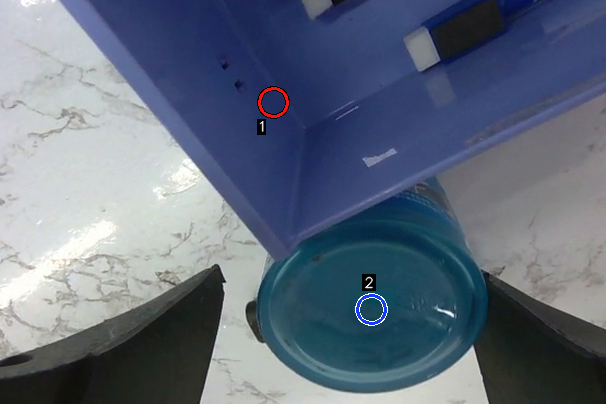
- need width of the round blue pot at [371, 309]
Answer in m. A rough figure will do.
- 0.06 m
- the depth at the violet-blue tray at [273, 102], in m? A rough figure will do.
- 0.14 m
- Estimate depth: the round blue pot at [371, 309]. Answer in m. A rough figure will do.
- 0.11 m
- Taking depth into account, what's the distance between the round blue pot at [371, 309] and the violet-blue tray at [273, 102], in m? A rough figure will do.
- 0.08 m
